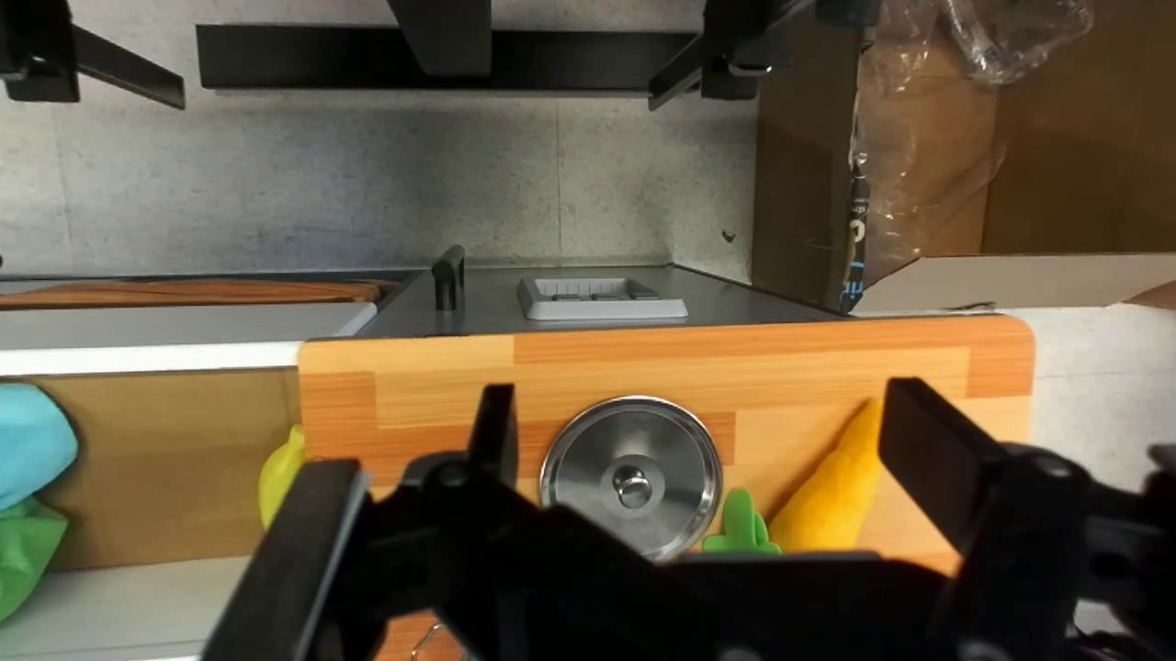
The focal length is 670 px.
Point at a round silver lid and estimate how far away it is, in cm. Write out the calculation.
Position in the image: (630, 471)
Edges: (562, 431), (716, 508)
Size in pixels = √((716 - 562)² + (508 - 431)²) = 172 px
Real size ≈ 9.5 cm
Distance from the camera = focal length × real size / size in pixels = 670 × 9.5 / 172 = 37.0 cm
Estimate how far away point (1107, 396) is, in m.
1.069
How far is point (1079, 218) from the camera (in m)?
0.778
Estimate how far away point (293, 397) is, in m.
0.422
